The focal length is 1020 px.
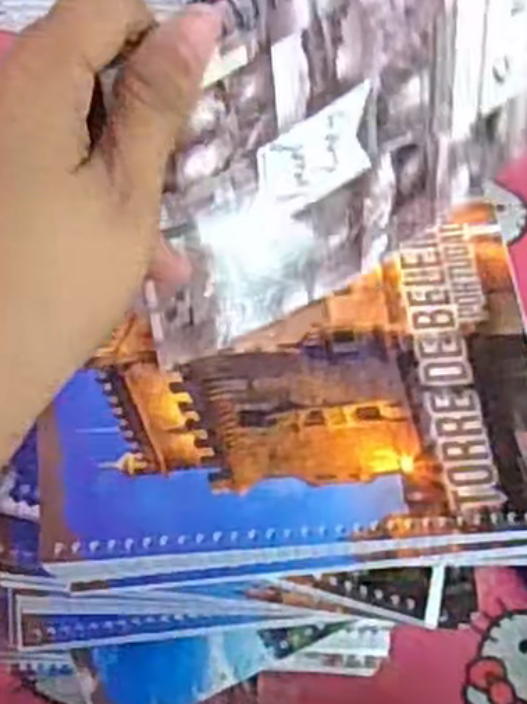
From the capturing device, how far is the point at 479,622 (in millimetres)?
591

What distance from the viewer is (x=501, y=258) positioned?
437mm

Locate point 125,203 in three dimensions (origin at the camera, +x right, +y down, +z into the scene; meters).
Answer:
(-0.036, -0.039, 0.267)

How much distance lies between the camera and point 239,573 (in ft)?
1.363

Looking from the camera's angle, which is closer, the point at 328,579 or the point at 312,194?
the point at 312,194

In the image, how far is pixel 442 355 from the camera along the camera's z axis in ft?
1.369

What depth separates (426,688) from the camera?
57.3cm

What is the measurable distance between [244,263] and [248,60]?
0.087 metres

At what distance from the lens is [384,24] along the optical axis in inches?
13.56

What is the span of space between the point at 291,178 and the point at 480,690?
347 mm

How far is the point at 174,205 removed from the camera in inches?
13.02

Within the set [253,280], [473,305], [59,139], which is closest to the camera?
[59,139]

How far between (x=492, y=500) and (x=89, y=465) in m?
0.150

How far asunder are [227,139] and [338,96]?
4.7 cm

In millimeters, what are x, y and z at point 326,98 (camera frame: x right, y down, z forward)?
(20, -84, 341)

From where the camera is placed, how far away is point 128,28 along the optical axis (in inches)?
10.97

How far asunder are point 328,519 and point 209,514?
4.4 centimetres

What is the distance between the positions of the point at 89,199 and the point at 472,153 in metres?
0.216

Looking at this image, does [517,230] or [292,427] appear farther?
[517,230]

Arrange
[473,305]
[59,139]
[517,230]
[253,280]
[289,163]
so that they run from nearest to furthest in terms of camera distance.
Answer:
1. [59,139]
2. [289,163]
3. [253,280]
4. [473,305]
5. [517,230]

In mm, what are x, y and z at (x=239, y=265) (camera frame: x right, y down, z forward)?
(-9, -32, 374)

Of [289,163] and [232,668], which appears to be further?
[232,668]

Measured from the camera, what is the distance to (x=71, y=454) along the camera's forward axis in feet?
1.240
